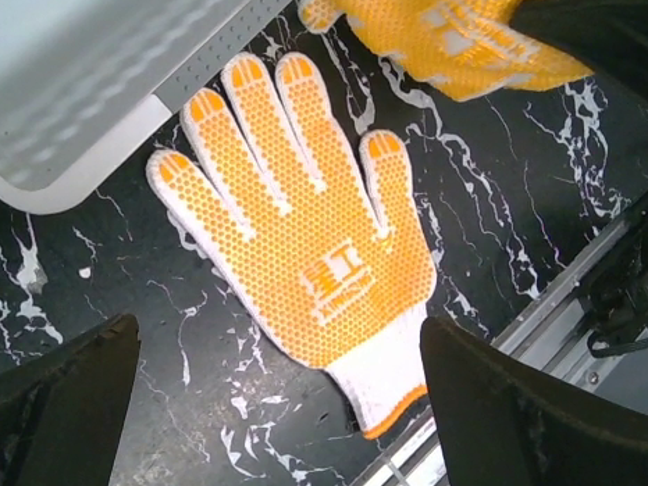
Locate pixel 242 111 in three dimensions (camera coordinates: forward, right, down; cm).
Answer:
(29.9, -4.5, -7.2)

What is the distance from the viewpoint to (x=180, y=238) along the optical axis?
286 mm

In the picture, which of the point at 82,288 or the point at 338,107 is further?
the point at 338,107

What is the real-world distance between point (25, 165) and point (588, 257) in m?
0.405

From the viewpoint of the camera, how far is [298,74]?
316 millimetres

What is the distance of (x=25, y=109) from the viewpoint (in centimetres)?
24.9

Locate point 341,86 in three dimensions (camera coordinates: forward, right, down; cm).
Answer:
(33.8, 1.0, -9.6)

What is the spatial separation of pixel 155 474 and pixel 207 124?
0.612 ft

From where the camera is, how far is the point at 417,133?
366 millimetres

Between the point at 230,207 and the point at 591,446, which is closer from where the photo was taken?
the point at 591,446

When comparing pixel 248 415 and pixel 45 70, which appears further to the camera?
pixel 248 415

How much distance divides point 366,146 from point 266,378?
151mm

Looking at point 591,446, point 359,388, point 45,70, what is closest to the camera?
point 591,446

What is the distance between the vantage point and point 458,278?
379mm

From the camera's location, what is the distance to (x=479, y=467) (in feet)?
0.351

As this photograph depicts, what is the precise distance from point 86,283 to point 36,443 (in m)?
0.191

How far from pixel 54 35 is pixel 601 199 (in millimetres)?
411

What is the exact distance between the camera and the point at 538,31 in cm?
22.5

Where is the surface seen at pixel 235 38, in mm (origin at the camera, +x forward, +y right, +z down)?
(217, -35, -82)

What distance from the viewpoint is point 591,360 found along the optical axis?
1.441 feet

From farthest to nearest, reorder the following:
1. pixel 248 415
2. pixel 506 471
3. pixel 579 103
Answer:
1. pixel 579 103
2. pixel 248 415
3. pixel 506 471

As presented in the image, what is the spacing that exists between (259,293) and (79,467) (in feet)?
0.657

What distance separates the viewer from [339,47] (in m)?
0.339
